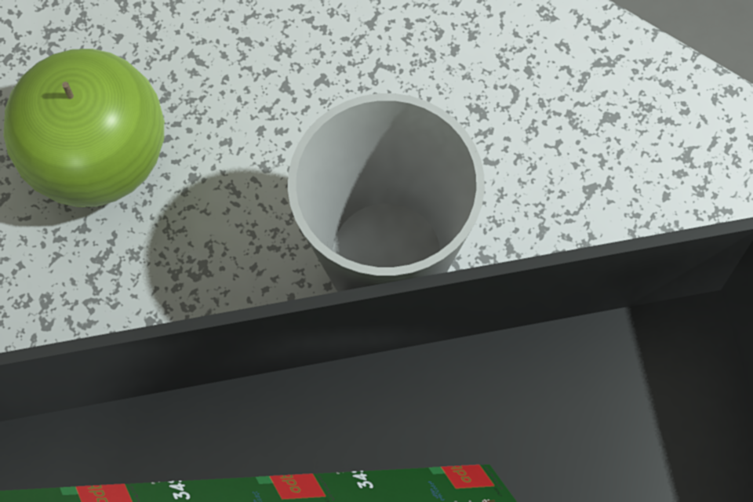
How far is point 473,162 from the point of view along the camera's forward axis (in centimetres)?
56.6

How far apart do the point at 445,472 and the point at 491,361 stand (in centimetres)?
7.8

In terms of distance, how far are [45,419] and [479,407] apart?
0.17 metres

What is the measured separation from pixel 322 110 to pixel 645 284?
0.524 feet

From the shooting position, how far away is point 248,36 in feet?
2.21

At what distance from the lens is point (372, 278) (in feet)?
1.84

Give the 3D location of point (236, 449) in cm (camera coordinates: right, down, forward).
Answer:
(-5.5, 7.8, 60.9)

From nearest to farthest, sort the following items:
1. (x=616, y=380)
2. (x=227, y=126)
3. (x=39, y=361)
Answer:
(x=39, y=361) < (x=616, y=380) < (x=227, y=126)

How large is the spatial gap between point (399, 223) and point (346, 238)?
0.076 feet

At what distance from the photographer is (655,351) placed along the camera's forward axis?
62.2cm

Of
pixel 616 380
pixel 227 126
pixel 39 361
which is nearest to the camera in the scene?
pixel 39 361

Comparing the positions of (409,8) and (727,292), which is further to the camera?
(409,8)

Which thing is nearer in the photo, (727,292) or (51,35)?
(727,292)

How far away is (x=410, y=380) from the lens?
2.029ft

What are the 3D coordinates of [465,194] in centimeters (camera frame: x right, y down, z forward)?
(3.4, -2.2, 58.3)

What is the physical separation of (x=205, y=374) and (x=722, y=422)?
205 mm

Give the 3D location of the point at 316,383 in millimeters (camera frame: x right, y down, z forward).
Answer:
(-24, 53, 618)

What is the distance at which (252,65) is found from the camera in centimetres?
67.0

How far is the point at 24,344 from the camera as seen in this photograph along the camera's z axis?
62.8 cm

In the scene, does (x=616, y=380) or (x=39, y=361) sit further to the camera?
(x=616, y=380)

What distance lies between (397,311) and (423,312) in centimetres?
1.2

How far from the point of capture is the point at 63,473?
1.990 ft

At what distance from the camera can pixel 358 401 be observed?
0.62 m
